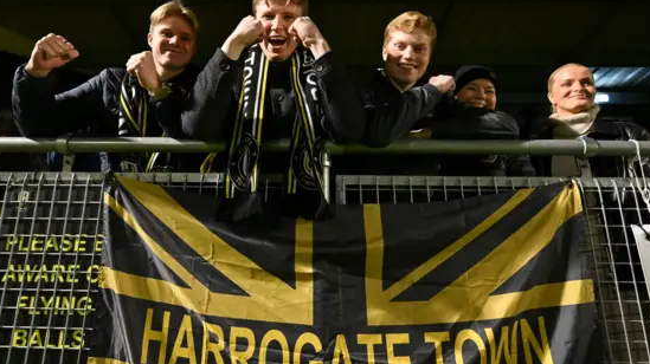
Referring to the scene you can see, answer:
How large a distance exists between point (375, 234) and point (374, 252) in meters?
0.06

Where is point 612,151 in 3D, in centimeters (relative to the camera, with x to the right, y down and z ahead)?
(104, -11, 190)

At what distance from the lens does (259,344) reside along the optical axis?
1636 mm

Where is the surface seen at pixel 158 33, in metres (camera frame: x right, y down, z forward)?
(-0.67, -0.59, 2.10)

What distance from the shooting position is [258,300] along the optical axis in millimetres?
1684

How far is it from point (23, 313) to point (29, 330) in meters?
0.07

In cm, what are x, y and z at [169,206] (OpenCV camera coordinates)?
(-53, 8, 177)

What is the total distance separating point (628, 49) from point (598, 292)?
5951mm

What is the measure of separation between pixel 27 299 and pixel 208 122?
86cm

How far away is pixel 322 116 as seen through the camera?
5.85ft

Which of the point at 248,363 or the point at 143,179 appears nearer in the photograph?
the point at 248,363

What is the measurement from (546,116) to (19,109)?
2207 mm

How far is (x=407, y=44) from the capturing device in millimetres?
2078

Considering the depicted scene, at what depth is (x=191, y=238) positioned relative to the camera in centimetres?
174

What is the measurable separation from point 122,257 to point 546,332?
1400mm

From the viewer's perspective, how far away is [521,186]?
1934 mm

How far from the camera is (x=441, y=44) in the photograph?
20.8 ft

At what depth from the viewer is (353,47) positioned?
6.40m

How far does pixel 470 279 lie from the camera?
1742mm
